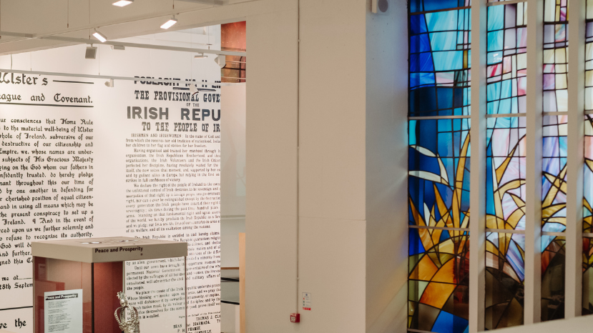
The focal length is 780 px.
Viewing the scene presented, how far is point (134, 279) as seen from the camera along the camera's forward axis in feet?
23.0

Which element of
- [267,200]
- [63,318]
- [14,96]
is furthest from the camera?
[14,96]

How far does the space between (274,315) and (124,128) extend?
4.69 meters

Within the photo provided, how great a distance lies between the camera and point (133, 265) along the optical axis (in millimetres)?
7032

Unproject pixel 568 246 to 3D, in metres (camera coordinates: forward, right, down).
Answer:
(6.54, 2.26, 0.67)

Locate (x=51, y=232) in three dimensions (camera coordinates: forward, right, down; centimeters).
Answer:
(1133, -355, 96)

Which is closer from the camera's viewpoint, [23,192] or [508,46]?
[508,46]

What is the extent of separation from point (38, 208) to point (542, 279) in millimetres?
7245

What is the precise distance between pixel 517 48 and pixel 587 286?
7.34ft

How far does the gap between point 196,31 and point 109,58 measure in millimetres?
1460

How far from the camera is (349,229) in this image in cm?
757

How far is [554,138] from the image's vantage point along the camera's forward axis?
6987 mm

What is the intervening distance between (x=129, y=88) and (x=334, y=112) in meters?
4.96

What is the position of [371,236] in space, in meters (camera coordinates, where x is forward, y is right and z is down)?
(7.51, 0.72, 0.67)

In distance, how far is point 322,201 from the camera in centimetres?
783

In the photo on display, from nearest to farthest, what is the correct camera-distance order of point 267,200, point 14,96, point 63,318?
point 63,318 → point 267,200 → point 14,96

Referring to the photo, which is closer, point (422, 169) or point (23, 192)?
point (422, 169)

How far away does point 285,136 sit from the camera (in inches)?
321

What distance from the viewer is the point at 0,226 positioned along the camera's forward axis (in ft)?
36.1

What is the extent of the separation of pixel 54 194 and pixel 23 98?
1442 mm

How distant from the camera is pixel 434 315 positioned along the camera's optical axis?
25.6 ft

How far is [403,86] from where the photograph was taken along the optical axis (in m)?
7.96

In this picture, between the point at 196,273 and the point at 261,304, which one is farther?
the point at 196,273
